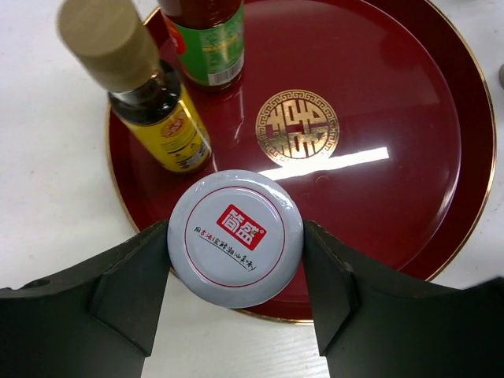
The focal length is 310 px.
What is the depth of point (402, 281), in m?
0.073
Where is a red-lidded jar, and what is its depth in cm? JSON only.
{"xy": [205, 27], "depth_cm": 18.0}
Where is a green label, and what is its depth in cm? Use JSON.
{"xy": [210, 53], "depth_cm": 20.4}
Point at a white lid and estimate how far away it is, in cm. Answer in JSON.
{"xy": [235, 226], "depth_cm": 13.8}
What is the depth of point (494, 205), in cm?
25.3
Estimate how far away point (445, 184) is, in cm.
25.1
